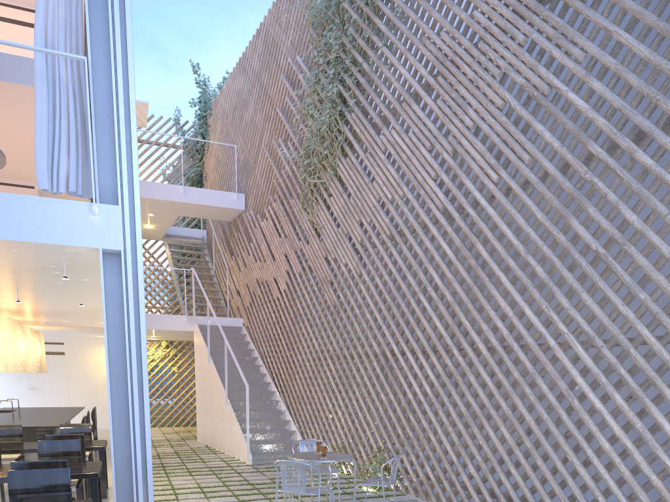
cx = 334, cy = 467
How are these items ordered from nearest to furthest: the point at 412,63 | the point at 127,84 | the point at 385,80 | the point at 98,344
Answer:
1. the point at 127,84
2. the point at 412,63
3. the point at 385,80
4. the point at 98,344

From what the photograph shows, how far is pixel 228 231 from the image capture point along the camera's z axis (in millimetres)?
6451

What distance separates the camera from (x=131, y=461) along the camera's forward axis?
234 centimetres

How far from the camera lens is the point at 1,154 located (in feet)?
7.96

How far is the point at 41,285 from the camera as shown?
3.02 metres

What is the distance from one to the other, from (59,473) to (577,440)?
205cm

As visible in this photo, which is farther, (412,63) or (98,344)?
(98,344)

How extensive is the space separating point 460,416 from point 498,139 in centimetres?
138

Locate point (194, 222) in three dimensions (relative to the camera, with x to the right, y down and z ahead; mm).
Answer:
(-1966, -3431, 7542)

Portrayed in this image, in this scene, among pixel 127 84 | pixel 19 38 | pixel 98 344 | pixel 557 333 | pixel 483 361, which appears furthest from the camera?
pixel 98 344

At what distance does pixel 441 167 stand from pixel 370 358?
1.28 m

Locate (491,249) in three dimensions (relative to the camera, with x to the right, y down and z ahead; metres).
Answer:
(0.80, -1.12, 2.76)

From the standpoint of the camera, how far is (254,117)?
5565 millimetres

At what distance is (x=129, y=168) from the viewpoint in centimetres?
212

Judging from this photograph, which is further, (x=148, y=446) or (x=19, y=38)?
(x=19, y=38)

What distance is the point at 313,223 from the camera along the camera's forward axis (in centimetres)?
447

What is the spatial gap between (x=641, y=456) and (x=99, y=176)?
2.39m

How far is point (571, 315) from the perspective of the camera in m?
2.30

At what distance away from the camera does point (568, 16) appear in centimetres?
365

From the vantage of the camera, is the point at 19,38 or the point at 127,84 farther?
the point at 19,38

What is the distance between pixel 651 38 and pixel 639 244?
3.73ft

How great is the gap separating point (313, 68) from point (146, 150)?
4.06 meters

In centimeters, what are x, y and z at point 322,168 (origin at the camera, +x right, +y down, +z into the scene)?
(-9, -230, 414)
